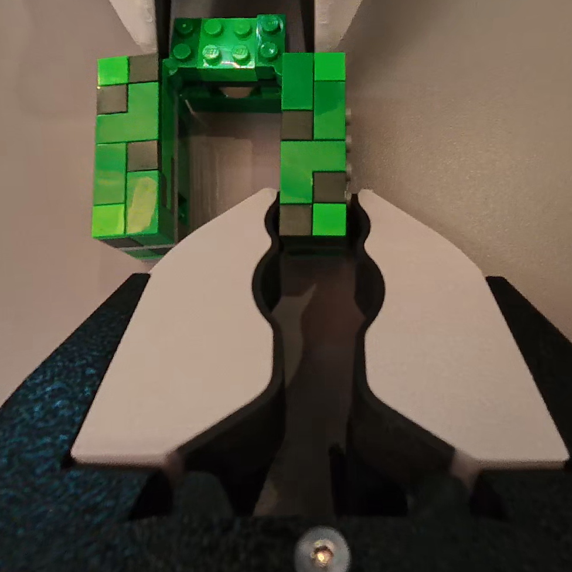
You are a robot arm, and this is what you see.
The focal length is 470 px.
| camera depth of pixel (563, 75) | 0.144 m |
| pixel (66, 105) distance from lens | 0.154 m |
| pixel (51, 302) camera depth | 0.146 m |
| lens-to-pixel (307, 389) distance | 0.138 m |
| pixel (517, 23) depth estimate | 0.147 m |
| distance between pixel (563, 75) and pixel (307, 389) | 0.131 m |
